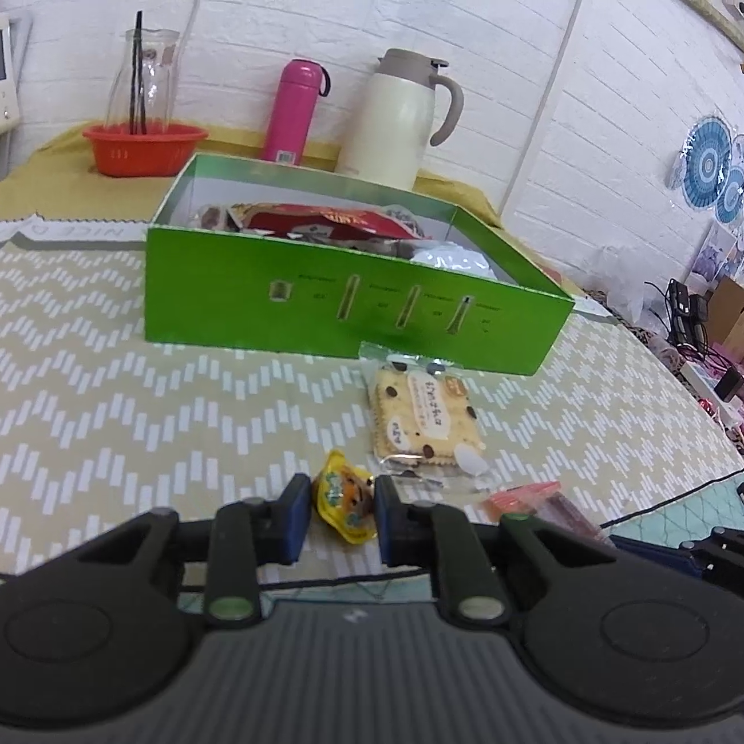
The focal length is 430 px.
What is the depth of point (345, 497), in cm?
15.4
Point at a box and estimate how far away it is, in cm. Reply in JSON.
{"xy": [213, 288], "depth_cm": 20.8}
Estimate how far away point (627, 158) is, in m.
0.78
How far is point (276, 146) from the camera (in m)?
0.57
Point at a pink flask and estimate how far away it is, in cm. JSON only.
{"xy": [305, 78], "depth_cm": 50.7}
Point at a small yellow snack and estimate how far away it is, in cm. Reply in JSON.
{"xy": [343, 497], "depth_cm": 15.4}
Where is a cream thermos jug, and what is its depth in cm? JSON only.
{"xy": [384, 146], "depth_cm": 57.3}
